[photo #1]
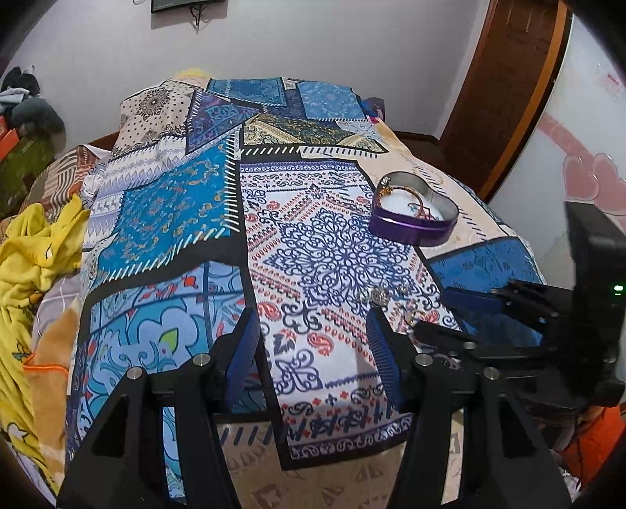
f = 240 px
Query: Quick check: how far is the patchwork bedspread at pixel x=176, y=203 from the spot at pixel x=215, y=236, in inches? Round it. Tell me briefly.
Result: Roughly 4 inches in a straight line.
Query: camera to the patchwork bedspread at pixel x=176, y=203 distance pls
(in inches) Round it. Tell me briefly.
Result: 9 inches from the camera.
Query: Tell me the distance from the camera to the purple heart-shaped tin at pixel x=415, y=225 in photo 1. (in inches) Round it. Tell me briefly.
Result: Approximately 9 inches.
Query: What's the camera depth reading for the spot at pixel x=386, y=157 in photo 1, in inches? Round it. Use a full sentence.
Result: The spot at pixel x=386, y=157 in photo 1 sits about 14 inches away.
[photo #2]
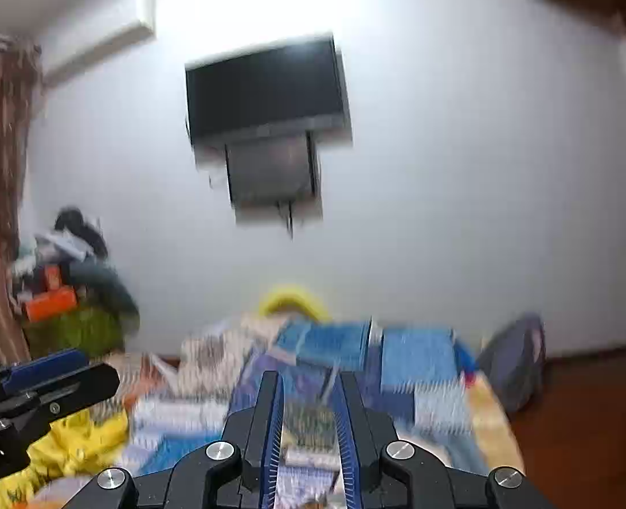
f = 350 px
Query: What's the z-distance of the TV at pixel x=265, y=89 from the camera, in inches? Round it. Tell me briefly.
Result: I'd say 59 inches.
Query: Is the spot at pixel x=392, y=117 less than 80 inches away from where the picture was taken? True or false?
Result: True.
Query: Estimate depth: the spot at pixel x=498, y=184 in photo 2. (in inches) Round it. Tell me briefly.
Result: Around 58 inches.
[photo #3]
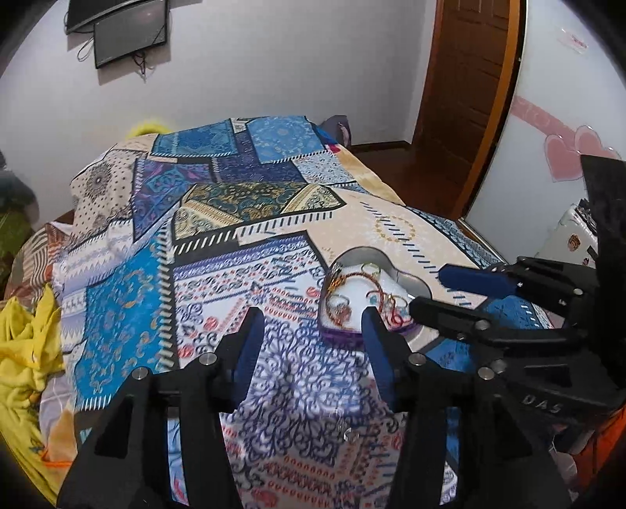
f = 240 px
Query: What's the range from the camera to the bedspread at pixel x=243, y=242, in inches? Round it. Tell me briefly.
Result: Approximately 11 inches.
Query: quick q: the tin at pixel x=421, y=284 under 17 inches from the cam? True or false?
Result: True.
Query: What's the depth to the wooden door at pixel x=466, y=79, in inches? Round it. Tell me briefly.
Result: Somewhere near 45 inches.
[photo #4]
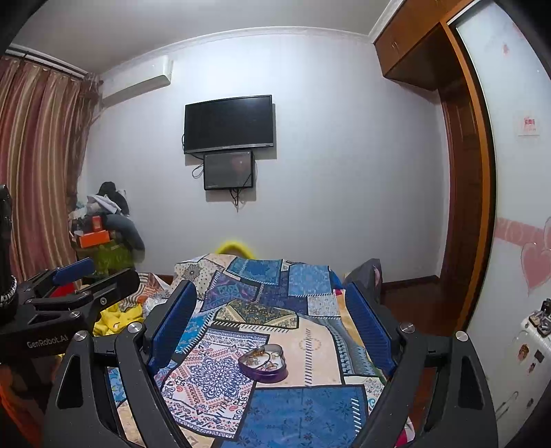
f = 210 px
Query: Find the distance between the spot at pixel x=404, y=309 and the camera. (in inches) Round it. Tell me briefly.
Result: The depth is 57 inches.
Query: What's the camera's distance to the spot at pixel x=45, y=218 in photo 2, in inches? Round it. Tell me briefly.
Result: Roughly 73 inches from the viewpoint.
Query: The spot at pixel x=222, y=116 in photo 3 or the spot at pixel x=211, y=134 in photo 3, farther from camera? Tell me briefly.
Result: I'd go with the spot at pixel x=222, y=116 in photo 3.
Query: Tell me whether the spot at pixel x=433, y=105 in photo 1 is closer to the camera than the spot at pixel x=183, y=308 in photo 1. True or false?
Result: False.
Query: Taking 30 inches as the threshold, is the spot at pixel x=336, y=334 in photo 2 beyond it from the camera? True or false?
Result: True.
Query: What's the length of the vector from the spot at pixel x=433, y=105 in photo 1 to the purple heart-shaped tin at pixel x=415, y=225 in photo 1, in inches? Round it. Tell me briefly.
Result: About 84 inches, straight-line.
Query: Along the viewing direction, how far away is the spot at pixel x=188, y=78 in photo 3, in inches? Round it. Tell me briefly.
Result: Its depth is about 35 inches.
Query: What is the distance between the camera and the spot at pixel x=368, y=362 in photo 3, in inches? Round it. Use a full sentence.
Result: The spot at pixel x=368, y=362 in photo 3 sits about 7 inches away.
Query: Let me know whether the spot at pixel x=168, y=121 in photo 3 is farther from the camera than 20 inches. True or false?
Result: True.
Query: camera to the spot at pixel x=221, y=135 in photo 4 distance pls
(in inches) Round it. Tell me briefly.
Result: It's roughly 60 inches from the lens.
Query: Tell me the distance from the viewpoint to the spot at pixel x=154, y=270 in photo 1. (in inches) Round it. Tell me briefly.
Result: That's 7 inches.
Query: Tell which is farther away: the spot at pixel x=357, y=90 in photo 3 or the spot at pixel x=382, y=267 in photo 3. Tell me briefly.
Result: It's the spot at pixel x=357, y=90 in photo 3.
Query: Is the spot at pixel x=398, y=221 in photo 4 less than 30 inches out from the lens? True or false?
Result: False.
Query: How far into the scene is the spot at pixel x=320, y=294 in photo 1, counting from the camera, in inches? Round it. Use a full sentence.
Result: The spot at pixel x=320, y=294 in photo 1 sits about 7 inches away.
